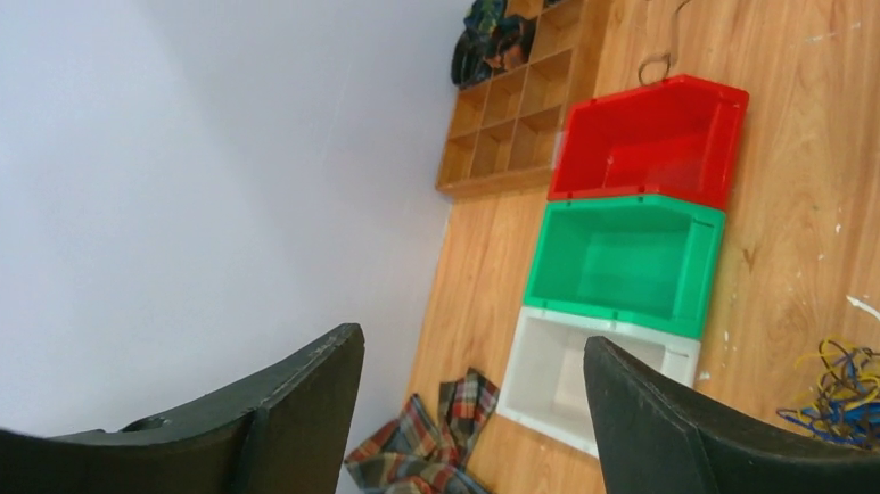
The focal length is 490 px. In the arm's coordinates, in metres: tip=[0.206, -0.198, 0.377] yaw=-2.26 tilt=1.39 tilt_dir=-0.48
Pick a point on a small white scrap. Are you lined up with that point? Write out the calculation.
Small white scrap: at (858, 304)
Spot straight below the gripper: (850, 438)
Error right in the picture ~ 0.030 m
Error up in the picture ~ 0.097 m
Picture right, in the arm's axes = (cos(yaw), sin(yaw)) = (cos(-2.26), sin(-2.26)) = (-0.636, -0.772)
Picture up, in the arm's axes = (-sin(yaw), cos(yaw)) = (0.772, -0.636)
Move = error right * picture right + error up * picture up = 0.030 * (-0.636, -0.772) + 0.097 * (0.772, -0.636) = (0.056, -0.085) m
New position = tip + move = (0.206, -0.198) + (0.056, -0.085) = (0.262, -0.283) m
Length of the move = sqrt(0.056**2 + (-0.085)**2) = 0.102 m
Lined up (within 0.02 m)? 0.102 >= 0.02, so no
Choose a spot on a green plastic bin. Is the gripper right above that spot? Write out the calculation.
Green plastic bin: at (624, 262)
Spot straight below the gripper: (850, 438)
Error right in the picture ~ -0.164 m
Error up in the picture ~ 0.201 m
Picture right, in the arm's axes = (cos(yaw), sin(yaw)) = (cos(-2.26), sin(-2.26)) = (-0.636, -0.772)
Picture up, in the arm's axes = (-sin(yaw), cos(yaw)) = (0.772, -0.636)
Move = error right * picture right + error up * picture up = -0.164 * (-0.636, -0.772) + 0.201 * (0.772, -0.636) = (0.259, -0.001) m
New position = tip + move = (0.206, -0.198) + (0.259, -0.001) = (0.465, -0.199) m
Length of the move = sqrt(0.259**2 + (-0.001)**2) = 0.259 m
Lined up (within 0.02 m)? 0.259 >= 0.02, so no
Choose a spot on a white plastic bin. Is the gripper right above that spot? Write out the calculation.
White plastic bin: at (544, 387)
Spot straight below the gripper: (850, 438)
Error right in the picture ~ -0.272 m
Error up in the picture ~ 0.074 m
Picture right, in the arm's axes = (cos(yaw), sin(yaw)) = (cos(-2.26), sin(-2.26)) = (-0.636, -0.772)
Picture up, in the arm's axes = (-sin(yaw), cos(yaw)) = (0.772, -0.636)
Move = error right * picture right + error up * picture up = -0.272 * (-0.636, -0.772) + 0.074 * (0.772, -0.636) = (0.230, 0.163) m
New position = tip + move = (0.206, -0.198) + (0.230, 0.163) = (0.436, -0.035) m
Length of the move = sqrt(0.230**2 + 0.163**2) = 0.282 m
Lined up (within 0.02 m)? 0.282 >= 0.02, so no
